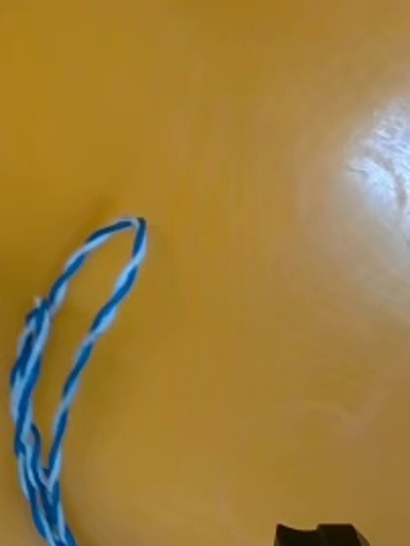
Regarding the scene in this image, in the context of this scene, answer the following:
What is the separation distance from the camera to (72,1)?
13.3cm

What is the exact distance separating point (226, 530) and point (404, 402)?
43 millimetres

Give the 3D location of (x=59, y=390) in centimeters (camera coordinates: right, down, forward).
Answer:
(-2.8, 2.2, 15.4)

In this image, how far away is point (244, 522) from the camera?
0.169 m

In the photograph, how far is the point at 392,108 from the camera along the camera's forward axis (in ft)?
0.491

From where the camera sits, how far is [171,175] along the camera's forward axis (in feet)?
0.477

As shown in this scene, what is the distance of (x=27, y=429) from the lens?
0.507 ft

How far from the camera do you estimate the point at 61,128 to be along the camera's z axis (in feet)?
0.457

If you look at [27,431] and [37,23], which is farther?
[27,431]

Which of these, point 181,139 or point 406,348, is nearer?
point 181,139

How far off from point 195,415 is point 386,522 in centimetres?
4.6

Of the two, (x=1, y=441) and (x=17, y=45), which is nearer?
(x=17, y=45)

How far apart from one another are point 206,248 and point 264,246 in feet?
0.036

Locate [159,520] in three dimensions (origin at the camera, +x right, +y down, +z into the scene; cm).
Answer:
(-0.9, 4.8, 16.5)

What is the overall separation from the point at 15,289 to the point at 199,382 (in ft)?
0.130

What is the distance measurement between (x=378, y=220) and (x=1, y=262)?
2.78 inches

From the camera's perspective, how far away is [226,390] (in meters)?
0.160

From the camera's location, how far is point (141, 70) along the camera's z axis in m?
0.139

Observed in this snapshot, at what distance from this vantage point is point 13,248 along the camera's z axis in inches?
5.67

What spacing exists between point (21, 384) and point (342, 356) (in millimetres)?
61

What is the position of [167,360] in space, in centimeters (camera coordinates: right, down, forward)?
(-0.7, 1.6, 15.6)
